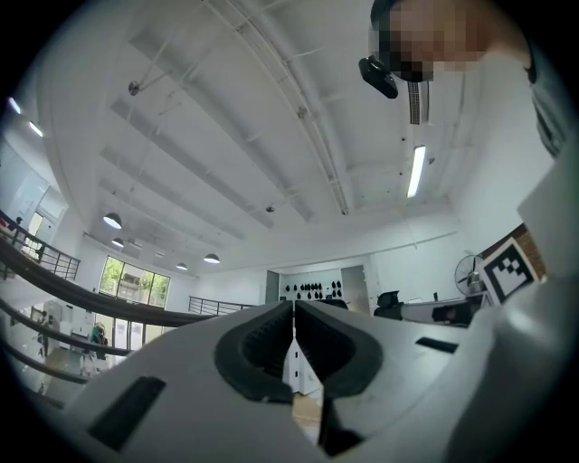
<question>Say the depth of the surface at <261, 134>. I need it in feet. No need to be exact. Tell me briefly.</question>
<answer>Maybe 7 feet.</answer>
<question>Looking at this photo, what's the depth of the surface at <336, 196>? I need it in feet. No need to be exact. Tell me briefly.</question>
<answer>Approximately 10 feet.</answer>
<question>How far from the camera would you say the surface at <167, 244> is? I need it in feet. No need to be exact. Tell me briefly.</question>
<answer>Looks like 16 feet.</answer>
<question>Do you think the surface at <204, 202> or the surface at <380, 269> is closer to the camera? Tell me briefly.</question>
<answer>The surface at <380, 269>, by the look of it.</answer>
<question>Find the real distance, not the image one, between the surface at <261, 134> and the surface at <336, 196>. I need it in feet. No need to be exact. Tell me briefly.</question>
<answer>That's roughly 7 feet.</answer>
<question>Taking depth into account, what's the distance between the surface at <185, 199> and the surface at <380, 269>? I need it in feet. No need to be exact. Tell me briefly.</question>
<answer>That's roughly 19 feet.</answer>
